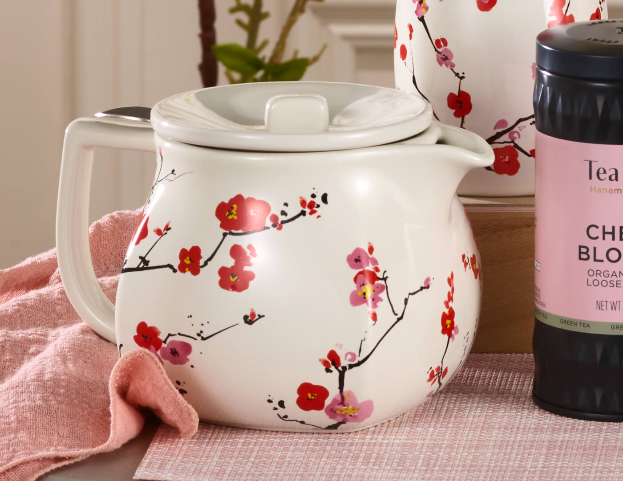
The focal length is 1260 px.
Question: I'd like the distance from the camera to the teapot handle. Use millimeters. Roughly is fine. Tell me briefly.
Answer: Estimated at 530 mm.

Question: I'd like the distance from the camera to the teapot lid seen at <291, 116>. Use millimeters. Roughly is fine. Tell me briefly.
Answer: Estimated at 489 mm.

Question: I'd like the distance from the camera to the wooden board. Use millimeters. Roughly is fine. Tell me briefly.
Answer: Estimated at 576 mm.

